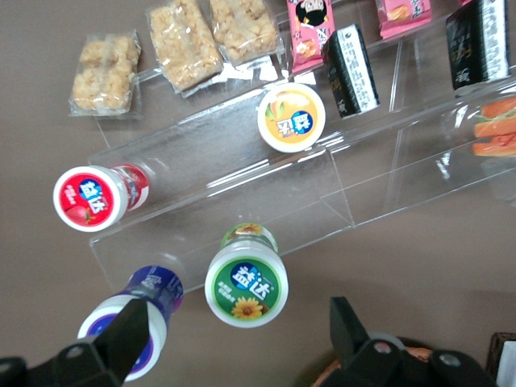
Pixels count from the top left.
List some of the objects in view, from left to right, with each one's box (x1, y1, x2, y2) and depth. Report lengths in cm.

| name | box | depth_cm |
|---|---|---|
| red white bottle | [53, 164, 149, 232] | 25.2 |
| clear acrylic display stand | [89, 19, 516, 290] | 41.8 |
| clear acrylic display stand | [97, 0, 456, 148] | 40.8 |
| green white bottle | [205, 223, 289, 328] | 20.0 |
| orange white bottle | [257, 82, 326, 153] | 24.6 |
| pink snack package | [287, 0, 335, 73] | 33.3 |
| black snack package | [322, 24, 380, 118] | 26.7 |
| black snack package | [446, 0, 510, 94] | 27.0 |
| orange packaged food | [472, 133, 516, 156] | 24.9 |
| orange packaged food | [474, 115, 516, 138] | 24.8 |
| orange packaged food | [481, 96, 516, 119] | 25.2 |

